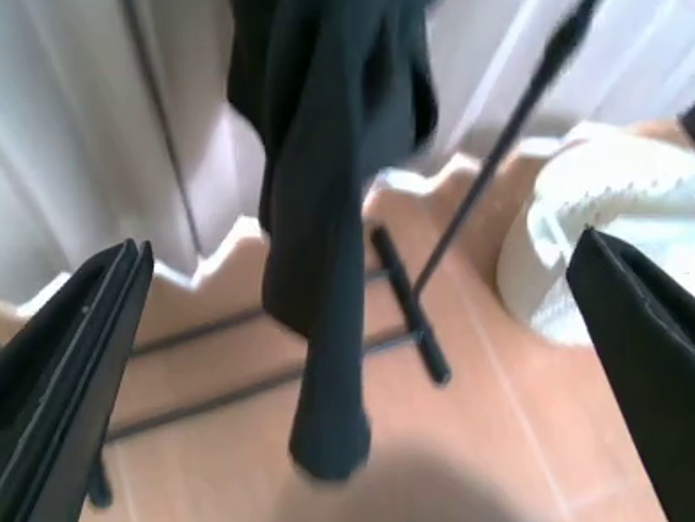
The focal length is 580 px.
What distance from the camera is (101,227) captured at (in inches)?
42.77

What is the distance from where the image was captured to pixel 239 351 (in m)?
1.283

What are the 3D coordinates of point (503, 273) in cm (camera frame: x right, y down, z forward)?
(36.1, 2.9, 136.6)

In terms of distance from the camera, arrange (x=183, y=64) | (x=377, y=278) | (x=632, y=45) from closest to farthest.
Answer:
(x=183, y=64)
(x=632, y=45)
(x=377, y=278)

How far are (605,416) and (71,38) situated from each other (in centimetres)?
127.5

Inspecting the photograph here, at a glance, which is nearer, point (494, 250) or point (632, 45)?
point (632, 45)

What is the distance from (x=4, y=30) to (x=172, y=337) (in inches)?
29.20

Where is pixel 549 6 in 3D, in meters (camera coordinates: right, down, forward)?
(0.318, -0.404, 0.937)

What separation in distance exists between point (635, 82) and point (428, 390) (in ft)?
2.561

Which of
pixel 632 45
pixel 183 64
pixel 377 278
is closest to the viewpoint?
pixel 183 64

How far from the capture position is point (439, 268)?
1452mm

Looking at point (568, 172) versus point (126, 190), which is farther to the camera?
point (568, 172)

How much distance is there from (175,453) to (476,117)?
3.038 ft

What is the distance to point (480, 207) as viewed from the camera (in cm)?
154.8

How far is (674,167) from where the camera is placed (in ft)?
4.055

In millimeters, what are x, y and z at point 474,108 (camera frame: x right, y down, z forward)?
(246, -297, 1147)

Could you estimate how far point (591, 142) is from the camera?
1295 mm

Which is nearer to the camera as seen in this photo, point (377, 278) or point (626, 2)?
point (626, 2)

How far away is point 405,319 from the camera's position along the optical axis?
1364 millimetres

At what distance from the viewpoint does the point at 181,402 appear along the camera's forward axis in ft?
3.986

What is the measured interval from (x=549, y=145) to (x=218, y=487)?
3.472ft

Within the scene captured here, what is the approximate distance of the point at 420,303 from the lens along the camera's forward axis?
1.384m

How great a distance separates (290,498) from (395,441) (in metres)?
0.251
